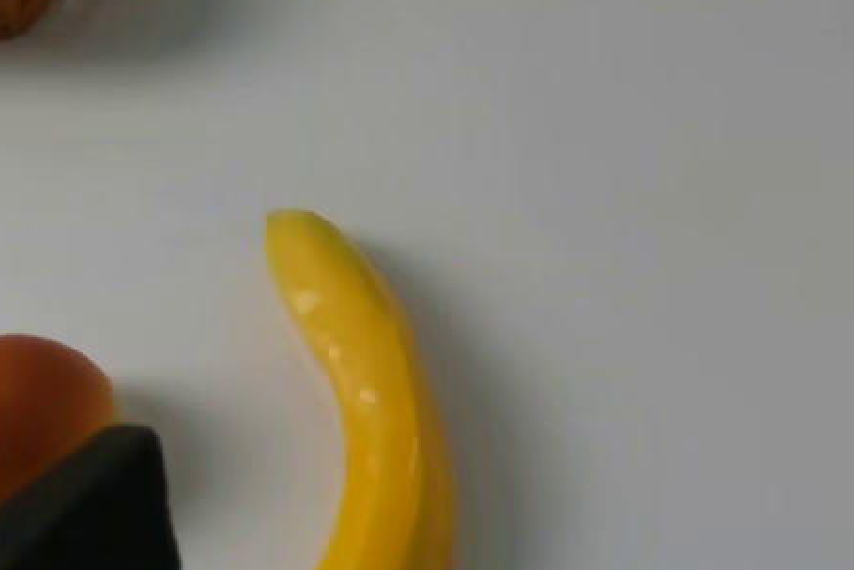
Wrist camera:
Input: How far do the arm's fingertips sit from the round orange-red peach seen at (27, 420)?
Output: 11.8 inches
